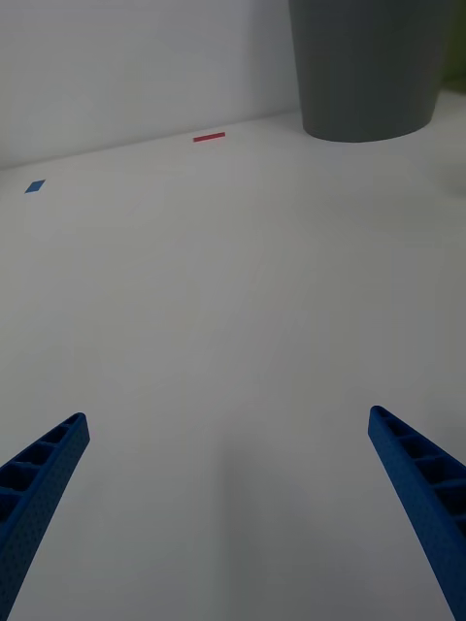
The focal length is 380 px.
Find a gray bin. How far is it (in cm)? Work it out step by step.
Pixel: (349, 70)
Edge pixels: (297, 70), (442, 70)
Span in the image = 442 − 297 = 145 px
Real span ≈ 15.5 cm
Distance from the camera = focal length × real span ÷ span in the image = 380 × 15.5 ÷ 145 = 40.6 cm
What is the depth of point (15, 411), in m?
0.229
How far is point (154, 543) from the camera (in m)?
0.163
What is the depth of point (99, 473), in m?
0.191
